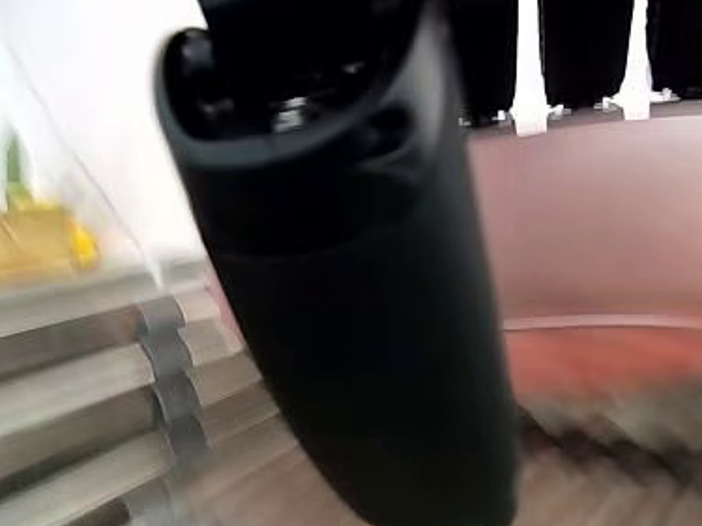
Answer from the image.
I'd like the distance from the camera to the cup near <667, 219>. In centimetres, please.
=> 8.6
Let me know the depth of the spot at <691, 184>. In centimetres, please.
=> 8.4
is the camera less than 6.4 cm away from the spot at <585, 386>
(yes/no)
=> no
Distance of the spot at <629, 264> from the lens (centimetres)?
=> 8.9
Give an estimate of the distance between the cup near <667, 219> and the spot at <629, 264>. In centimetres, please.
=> 0.8
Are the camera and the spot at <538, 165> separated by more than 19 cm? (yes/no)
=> no
